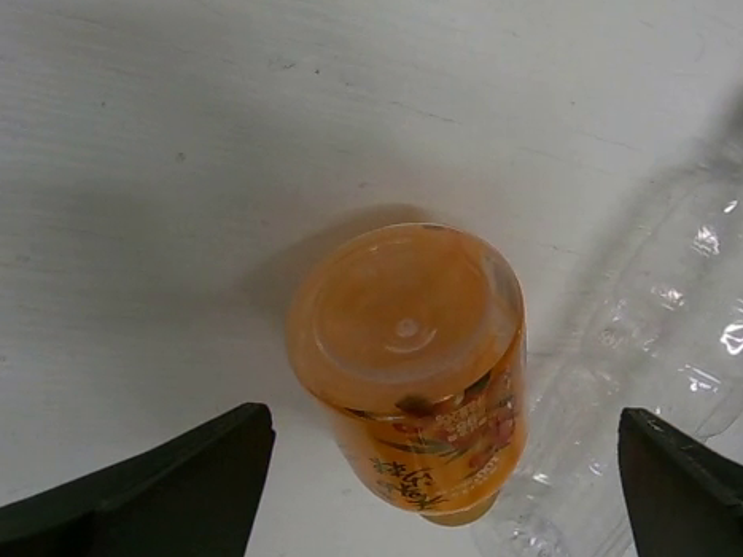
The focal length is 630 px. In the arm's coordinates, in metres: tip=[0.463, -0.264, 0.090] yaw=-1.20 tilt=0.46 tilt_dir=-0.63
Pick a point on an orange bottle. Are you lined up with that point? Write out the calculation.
Orange bottle: at (406, 323)
Going straight down, the gripper lands at: (441, 420)
Error right in the image: about -0.002 m
Error up in the image: about 0.017 m
Image right, in the arm's axes = (cos(yaw), sin(yaw)) = (cos(-1.20), sin(-1.20)) = (0.362, -0.932)
Image up, in the arm's axes = (-sin(yaw), cos(yaw)) = (0.932, 0.362)
Move = error right * image right + error up * image up = -0.002 * (0.362, -0.932) + 0.017 * (0.932, 0.362) = (0.015, 0.008) m
Target = tip + move = (0.463, -0.264) + (0.015, 0.008) = (0.478, -0.256) m
Length of the move = sqrt(0.015^2 + 0.008^2) = 0.017 m
Lined up (within 0.02 m)? 0.017 < 0.02, so yes
